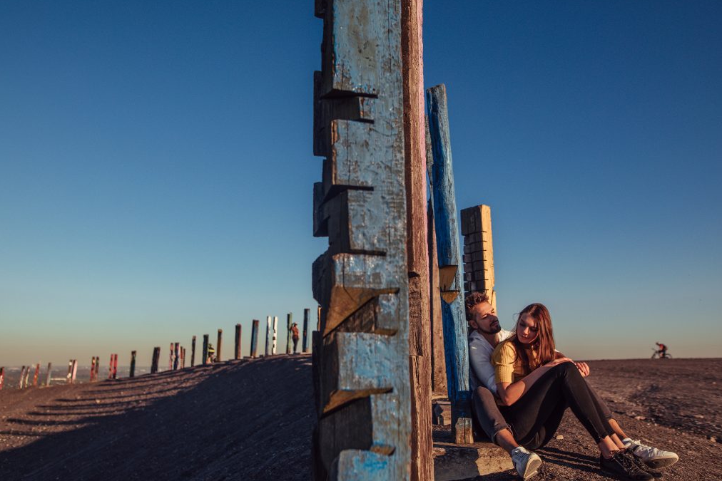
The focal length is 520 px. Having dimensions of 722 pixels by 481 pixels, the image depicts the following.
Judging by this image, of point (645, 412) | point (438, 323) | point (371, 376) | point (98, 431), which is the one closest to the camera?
point (371, 376)

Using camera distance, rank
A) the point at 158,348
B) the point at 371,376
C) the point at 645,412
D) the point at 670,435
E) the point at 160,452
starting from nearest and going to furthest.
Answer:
1. the point at 371,376
2. the point at 670,435
3. the point at 645,412
4. the point at 160,452
5. the point at 158,348

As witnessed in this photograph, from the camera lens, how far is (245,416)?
417 inches

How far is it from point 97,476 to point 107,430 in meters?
4.04

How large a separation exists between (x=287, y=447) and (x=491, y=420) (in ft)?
12.1

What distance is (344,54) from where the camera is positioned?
1.85 m

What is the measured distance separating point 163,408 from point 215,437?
4874 mm

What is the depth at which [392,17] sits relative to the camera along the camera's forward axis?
1958mm

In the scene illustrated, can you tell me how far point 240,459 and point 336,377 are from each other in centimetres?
617

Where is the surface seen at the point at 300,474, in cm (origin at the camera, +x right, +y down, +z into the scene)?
(-59, 230, 508)

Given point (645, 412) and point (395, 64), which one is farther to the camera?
point (645, 412)

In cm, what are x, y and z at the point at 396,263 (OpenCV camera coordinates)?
(12, 8, 178)

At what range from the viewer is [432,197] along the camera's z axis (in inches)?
205

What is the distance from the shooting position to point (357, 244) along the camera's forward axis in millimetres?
1741

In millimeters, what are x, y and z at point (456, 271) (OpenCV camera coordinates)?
(876, 282, 4754)

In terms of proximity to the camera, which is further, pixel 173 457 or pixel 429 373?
pixel 173 457

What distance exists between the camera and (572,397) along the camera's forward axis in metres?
3.42

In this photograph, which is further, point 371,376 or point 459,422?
point 459,422

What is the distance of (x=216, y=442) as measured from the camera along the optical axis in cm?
936

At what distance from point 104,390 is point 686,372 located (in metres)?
18.8

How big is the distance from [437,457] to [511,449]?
61 centimetres

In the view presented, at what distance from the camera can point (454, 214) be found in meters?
4.94

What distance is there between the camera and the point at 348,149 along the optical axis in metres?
1.80
